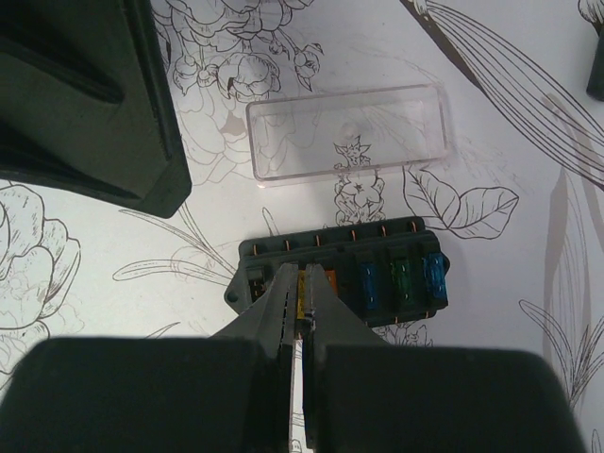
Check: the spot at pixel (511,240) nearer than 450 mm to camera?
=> yes
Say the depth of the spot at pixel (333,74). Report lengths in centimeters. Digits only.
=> 19.4
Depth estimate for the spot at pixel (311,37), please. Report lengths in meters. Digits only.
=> 0.194
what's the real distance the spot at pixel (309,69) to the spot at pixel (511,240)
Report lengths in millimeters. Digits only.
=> 141
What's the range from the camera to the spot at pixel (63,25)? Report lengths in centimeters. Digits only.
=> 6.5
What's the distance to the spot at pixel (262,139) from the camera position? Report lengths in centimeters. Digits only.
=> 19.1
